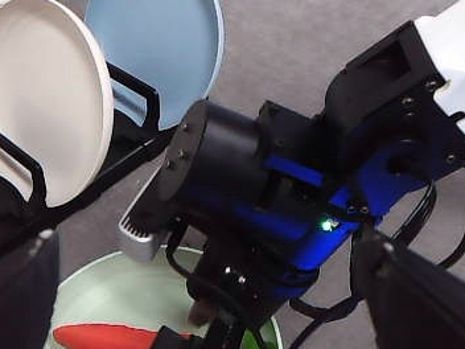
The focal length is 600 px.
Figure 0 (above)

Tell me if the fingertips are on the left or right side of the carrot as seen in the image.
Right.
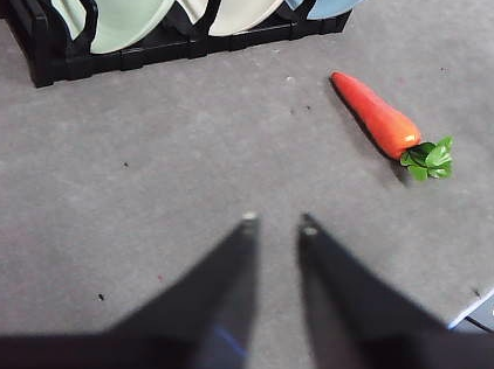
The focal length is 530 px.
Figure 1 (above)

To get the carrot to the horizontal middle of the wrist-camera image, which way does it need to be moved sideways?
Left.
